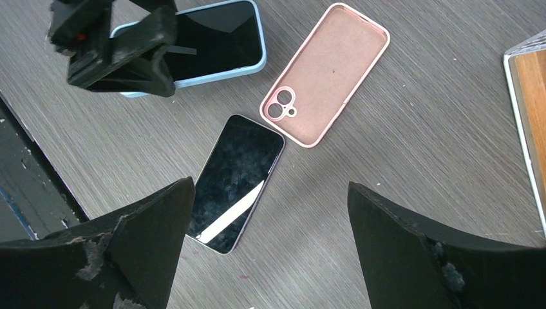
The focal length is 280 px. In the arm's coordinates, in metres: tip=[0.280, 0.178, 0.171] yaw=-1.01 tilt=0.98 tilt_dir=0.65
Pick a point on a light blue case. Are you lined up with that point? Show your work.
Light blue case: pixel (243, 71)
Going straight down, the gripper lands at: (290, 183)
Gap right in the picture ≈ -0.038 m
Gap up in the picture ≈ 0.104 m
Picture right, in the arm's axes = (cos(yaw), sin(yaw)) = (cos(-1.01), sin(-1.01)) = (0.532, -0.847)
Picture up, in the arm's axes = (-sin(yaw), cos(yaw)) = (0.847, 0.532)
Move = gap right × picture right + gap up × picture up = -0.038 × (0.532, -0.847) + 0.104 × (0.847, 0.532) = (0.068, 0.088) m
Goal = tip + move = (0.280, 0.178) + (0.068, 0.088) = (0.348, 0.266) m
Length of the move = √(0.068² + 0.088²) = 0.111 m
Lined up (within 0.02 m)? 0.111 ≥ 0.02, so no
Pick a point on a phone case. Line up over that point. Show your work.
Phone case: pixel (344, 46)
Going straight down, the gripper lands at: (290, 183)
Gap right in the picture ≈ 0.060 m
Gap up in the picture ≈ 0.148 m
Picture right, in the arm's axes = (cos(yaw), sin(yaw)) = (cos(-1.01), sin(-1.01)) = (0.532, -0.847)
Picture up, in the arm's axes = (-sin(yaw), cos(yaw)) = (0.847, 0.532)
Move = gap right × picture right + gap up × picture up = 0.060 × (0.532, -0.847) + 0.148 × (0.847, 0.532) = (0.157, 0.028) m
Goal = tip + move = (0.280, 0.178) + (0.157, 0.028) = (0.437, 0.206) m
Length of the move = √(0.157² + 0.028²) = 0.159 m
Lined up already (within 0.02 m)? 0.159 ≥ 0.02, so no
